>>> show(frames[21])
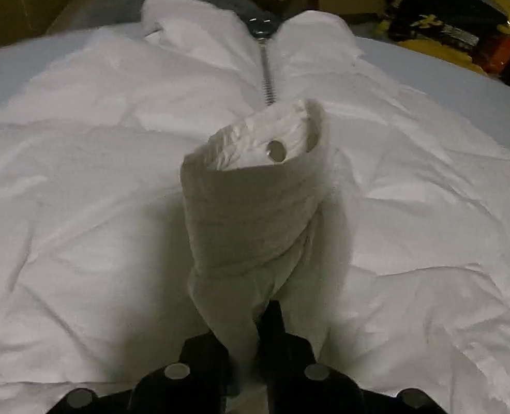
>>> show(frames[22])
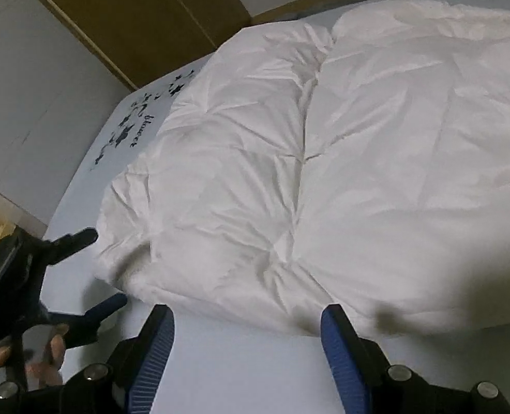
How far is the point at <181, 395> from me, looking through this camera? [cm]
around 20.5 cm
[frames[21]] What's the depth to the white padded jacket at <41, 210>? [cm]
around 17.3 cm
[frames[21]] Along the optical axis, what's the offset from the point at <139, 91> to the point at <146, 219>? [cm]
around -3.8 cm
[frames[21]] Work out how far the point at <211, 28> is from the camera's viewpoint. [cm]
around 25.7 cm
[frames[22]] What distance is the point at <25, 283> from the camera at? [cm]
around 21.0 cm
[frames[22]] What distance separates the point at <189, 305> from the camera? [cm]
around 24.6 cm
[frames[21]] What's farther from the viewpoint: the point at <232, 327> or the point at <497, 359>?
the point at <497, 359>
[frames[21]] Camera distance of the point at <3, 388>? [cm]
around 11.1 cm
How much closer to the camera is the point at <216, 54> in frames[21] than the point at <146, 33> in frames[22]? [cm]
74.9 cm
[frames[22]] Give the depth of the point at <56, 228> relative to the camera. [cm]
around 60.1 cm
